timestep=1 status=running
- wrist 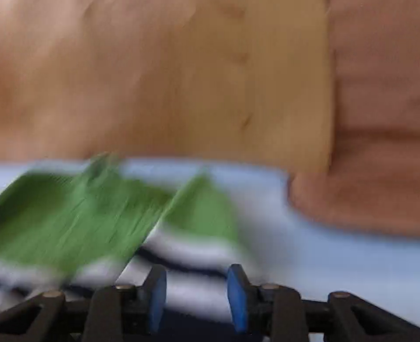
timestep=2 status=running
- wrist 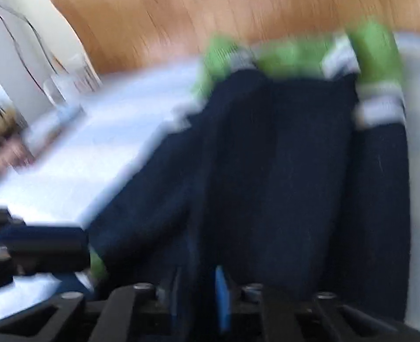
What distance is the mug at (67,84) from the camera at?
63.6 centimetres
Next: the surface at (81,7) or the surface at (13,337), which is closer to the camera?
the surface at (13,337)
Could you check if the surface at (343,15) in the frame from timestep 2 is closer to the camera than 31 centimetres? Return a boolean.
false
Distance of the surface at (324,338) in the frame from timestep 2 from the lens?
7.0 centimetres
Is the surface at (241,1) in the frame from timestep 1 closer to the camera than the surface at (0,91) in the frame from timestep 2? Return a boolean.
true
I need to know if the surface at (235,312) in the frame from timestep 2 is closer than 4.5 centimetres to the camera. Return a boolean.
false
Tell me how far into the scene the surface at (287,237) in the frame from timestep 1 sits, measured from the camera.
19.7 centimetres
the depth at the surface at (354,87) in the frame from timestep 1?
29.0 centimetres
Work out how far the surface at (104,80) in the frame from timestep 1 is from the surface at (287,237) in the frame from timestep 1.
27.2 centimetres
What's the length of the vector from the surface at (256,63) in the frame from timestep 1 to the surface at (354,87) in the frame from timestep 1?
9.9 centimetres
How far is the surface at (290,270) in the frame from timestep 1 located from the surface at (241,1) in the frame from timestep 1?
23.8 centimetres
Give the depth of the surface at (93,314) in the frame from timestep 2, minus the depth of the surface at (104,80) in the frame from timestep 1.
-27.4 centimetres
